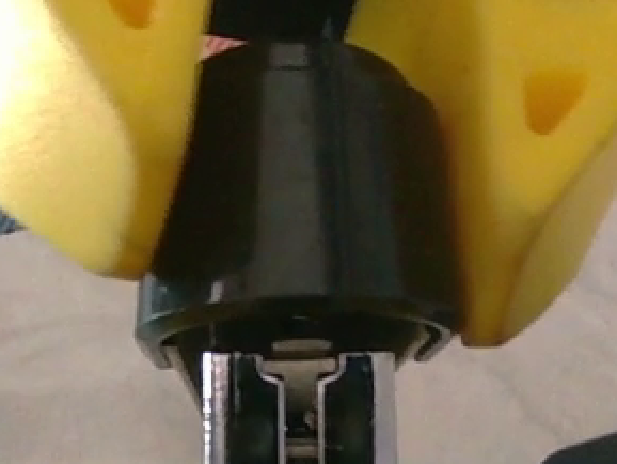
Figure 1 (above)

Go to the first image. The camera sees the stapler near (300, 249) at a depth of 6.1 centimeters.
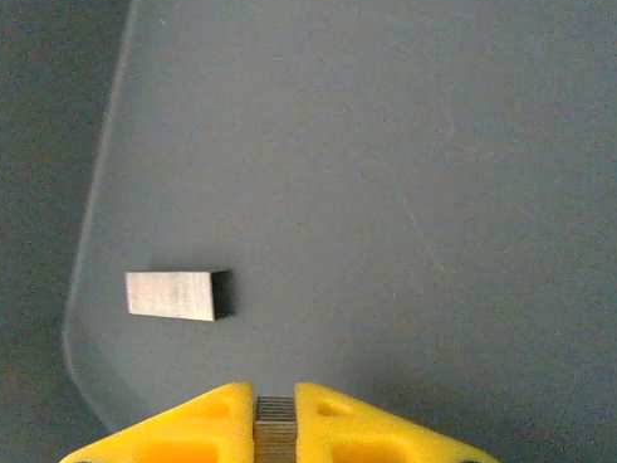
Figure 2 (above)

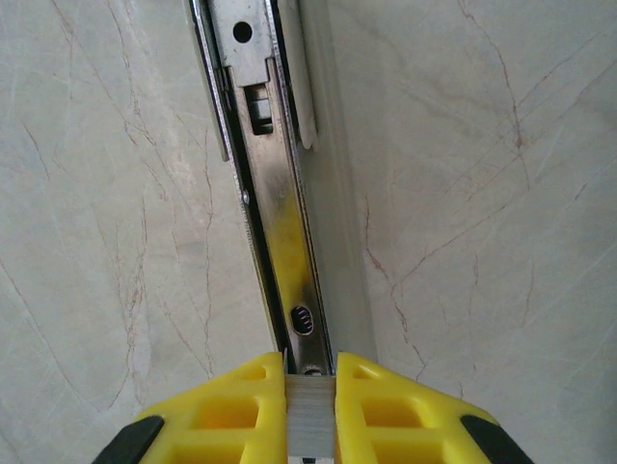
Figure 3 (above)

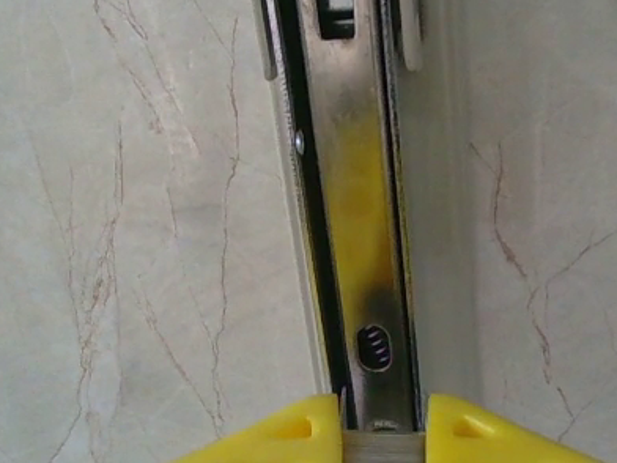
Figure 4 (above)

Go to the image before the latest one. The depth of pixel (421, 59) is 9.8 centimeters.
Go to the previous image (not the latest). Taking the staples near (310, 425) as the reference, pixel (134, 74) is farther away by 2.2 centimeters.
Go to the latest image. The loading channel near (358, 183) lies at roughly 8.7 centimeters from the camera.
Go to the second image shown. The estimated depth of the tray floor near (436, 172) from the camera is 9.6 centimeters.
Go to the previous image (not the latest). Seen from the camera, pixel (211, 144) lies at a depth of 11.6 centimeters.
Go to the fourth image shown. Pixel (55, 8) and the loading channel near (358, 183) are 7.0 centimeters apart.
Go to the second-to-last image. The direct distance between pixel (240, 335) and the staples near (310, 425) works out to 6.3 centimeters.
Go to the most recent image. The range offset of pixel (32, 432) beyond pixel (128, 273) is 3.4 centimeters.
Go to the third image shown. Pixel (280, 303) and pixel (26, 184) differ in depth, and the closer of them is pixel (280, 303).
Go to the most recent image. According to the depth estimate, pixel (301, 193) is 9.1 centimeters from the camera.
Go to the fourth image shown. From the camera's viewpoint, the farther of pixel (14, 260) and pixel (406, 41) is pixel (14, 260).
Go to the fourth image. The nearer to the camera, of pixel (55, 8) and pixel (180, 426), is pixel (55, 8).
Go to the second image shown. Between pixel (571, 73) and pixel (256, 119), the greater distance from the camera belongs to pixel (256, 119).
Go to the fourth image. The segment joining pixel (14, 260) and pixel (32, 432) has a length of 5.6 centimeters.
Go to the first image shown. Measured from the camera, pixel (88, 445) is 49.5 centimeters away.
